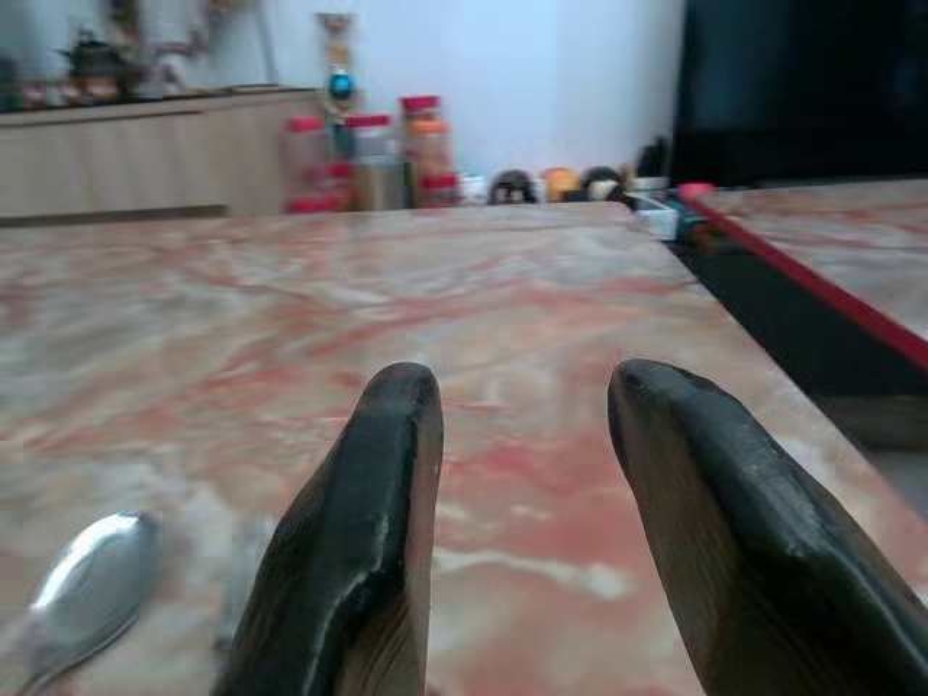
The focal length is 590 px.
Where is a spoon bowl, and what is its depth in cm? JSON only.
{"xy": [92, 585], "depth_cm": 20.0}
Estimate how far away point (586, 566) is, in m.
0.216
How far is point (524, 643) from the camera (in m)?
0.188
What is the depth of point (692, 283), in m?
0.493
